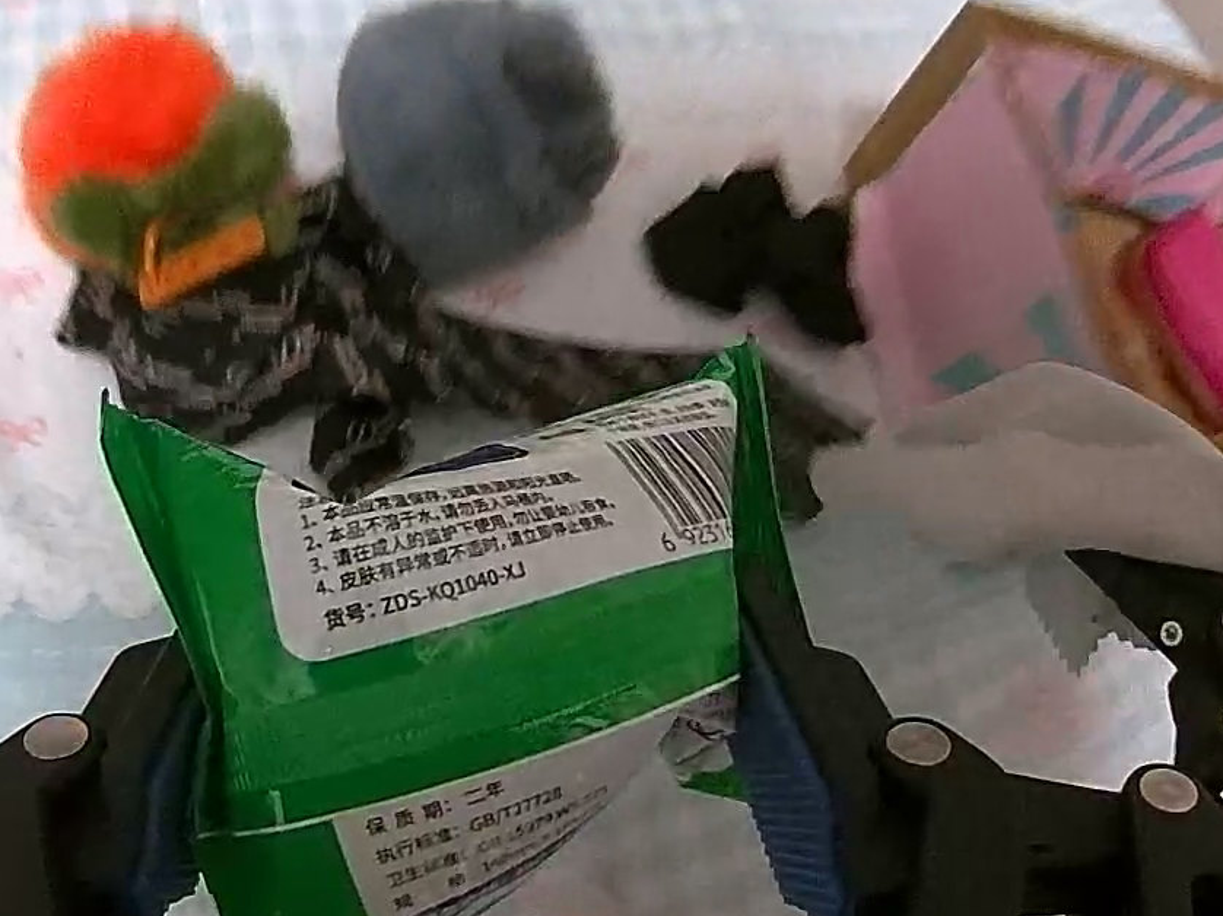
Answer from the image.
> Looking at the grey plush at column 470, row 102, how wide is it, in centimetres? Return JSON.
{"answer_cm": 8}
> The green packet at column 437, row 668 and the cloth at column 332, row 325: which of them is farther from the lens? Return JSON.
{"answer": "cloth"}
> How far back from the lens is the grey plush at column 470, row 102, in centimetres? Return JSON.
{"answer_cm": 23}
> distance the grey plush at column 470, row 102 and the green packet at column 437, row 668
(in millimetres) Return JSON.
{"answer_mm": 173}
